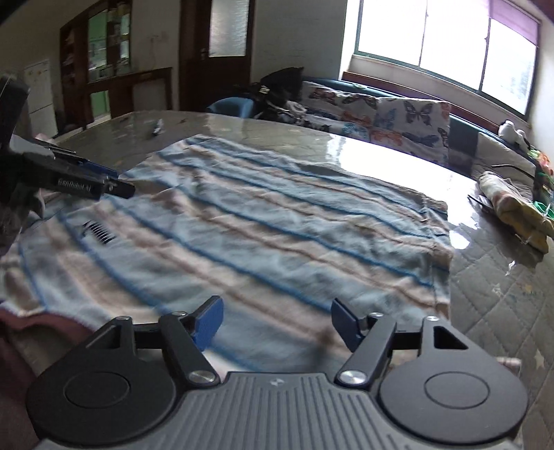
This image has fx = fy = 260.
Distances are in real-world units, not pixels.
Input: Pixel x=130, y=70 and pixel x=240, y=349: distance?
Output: Roughly 335.7 centimetres
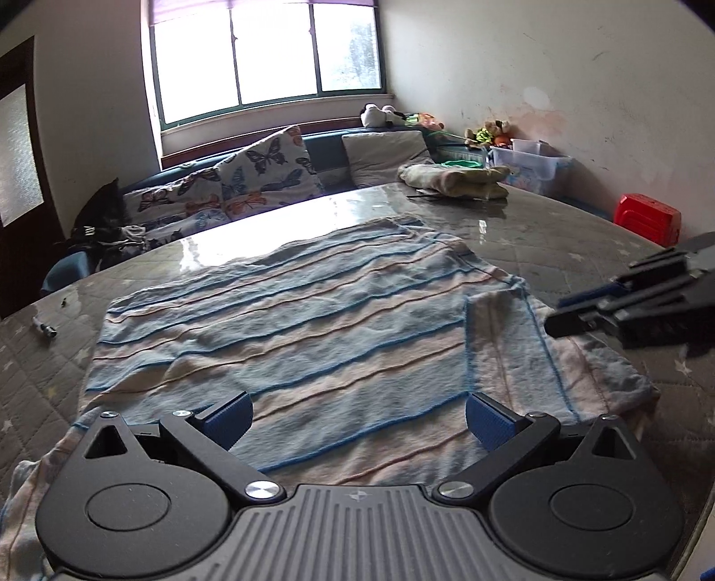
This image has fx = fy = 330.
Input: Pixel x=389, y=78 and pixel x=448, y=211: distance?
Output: Roughly 292.7 centimetres
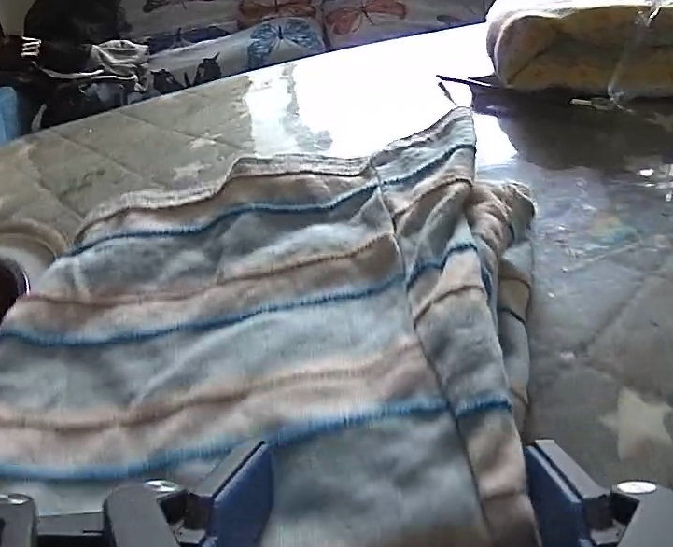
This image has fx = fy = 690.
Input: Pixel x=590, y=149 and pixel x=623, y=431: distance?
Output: Roughly 18.8 centimetres
